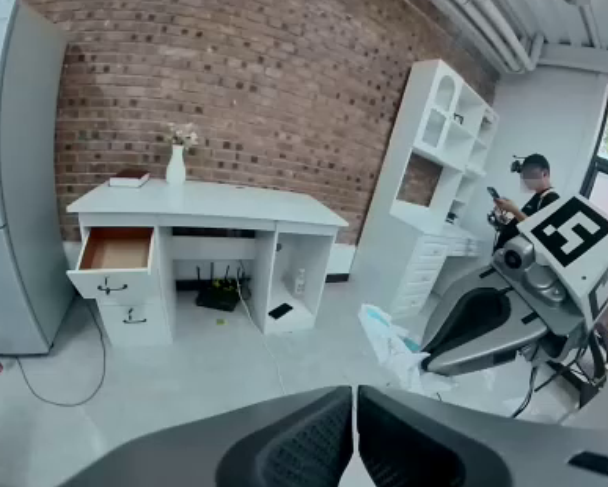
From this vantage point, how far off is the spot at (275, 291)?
1.80 m
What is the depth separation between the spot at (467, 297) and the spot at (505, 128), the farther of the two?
1.91 m
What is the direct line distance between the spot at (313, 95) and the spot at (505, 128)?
2.33 m
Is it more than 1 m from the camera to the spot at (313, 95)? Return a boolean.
true
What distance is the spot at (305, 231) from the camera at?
1.36 m
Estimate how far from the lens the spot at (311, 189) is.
1.96 m
